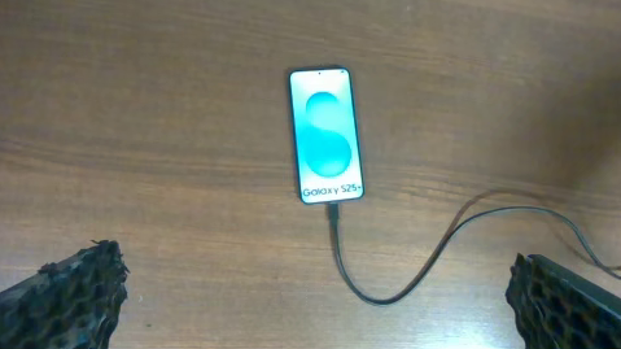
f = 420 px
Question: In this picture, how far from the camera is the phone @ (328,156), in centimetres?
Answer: 49.6 cm

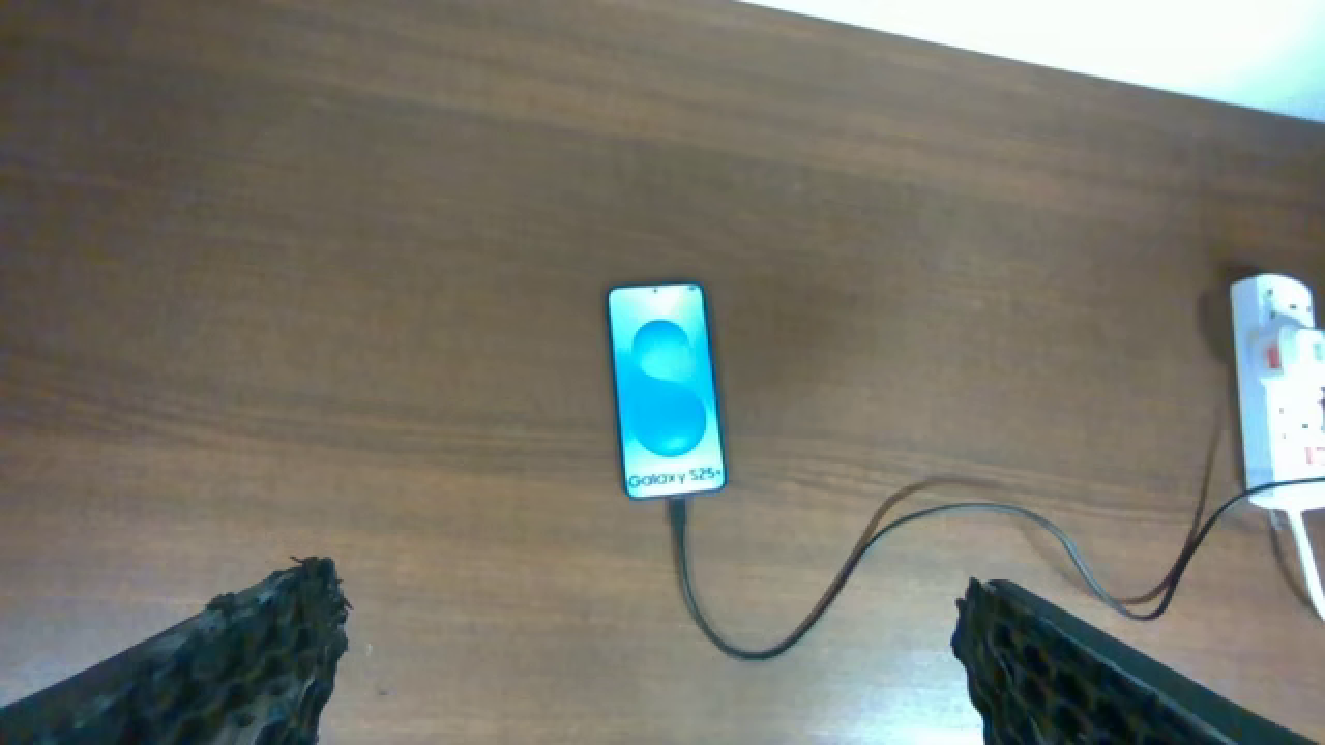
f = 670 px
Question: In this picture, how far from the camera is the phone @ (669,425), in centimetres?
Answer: 49.6 cm

